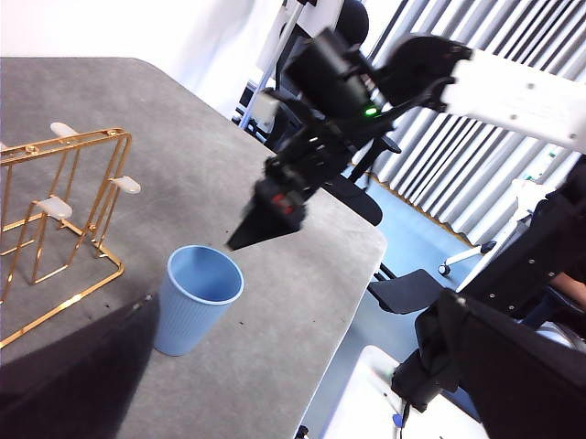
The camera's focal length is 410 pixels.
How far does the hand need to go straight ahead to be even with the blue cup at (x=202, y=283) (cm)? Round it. 31 centimetres
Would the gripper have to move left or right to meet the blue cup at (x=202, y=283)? left
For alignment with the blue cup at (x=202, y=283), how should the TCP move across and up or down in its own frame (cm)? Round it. left by 11 centimetres, down by 16 centimetres
